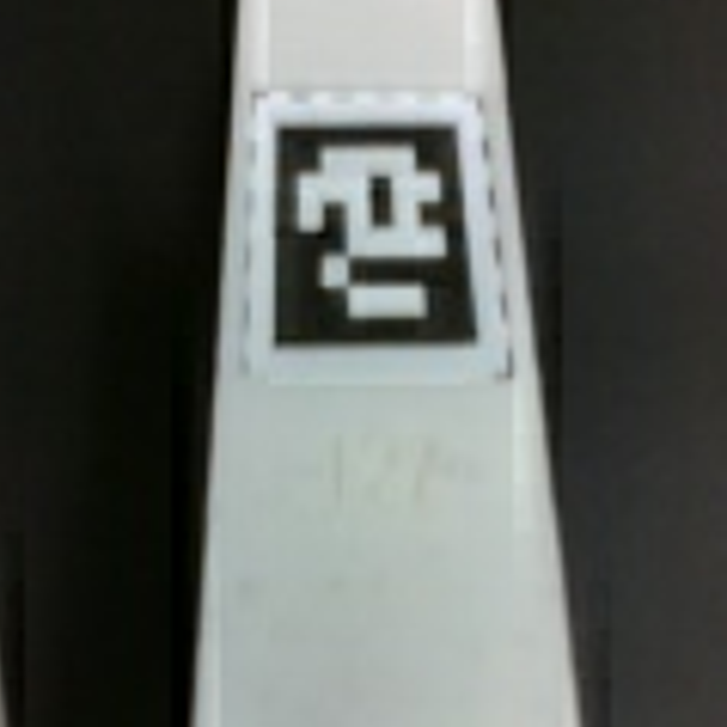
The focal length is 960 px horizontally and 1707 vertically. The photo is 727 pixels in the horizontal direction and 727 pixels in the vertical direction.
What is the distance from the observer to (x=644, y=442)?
0.151 metres

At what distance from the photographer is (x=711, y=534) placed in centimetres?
14.5

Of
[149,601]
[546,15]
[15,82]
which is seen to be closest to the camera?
[149,601]

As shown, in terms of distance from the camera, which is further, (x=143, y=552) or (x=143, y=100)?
(x=143, y=100)

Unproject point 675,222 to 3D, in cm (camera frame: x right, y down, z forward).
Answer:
(5.5, -1.4, 17.4)

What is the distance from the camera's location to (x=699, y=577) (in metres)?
0.142

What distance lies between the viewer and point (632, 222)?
17.2 centimetres

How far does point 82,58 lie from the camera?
0.172 meters

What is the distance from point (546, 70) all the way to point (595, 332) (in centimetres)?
4.0

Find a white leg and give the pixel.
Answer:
(381,595)

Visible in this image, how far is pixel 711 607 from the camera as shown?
0.140m

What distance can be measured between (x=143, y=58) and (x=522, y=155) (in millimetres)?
69

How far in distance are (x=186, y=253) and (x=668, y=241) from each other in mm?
83

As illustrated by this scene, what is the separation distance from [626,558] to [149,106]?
9.0 cm

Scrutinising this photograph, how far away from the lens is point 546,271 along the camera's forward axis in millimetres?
164

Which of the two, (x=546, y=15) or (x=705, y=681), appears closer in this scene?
(x=705, y=681)

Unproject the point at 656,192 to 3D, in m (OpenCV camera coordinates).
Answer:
(0.052, -0.017, 0.177)

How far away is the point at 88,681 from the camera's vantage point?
12.2 centimetres
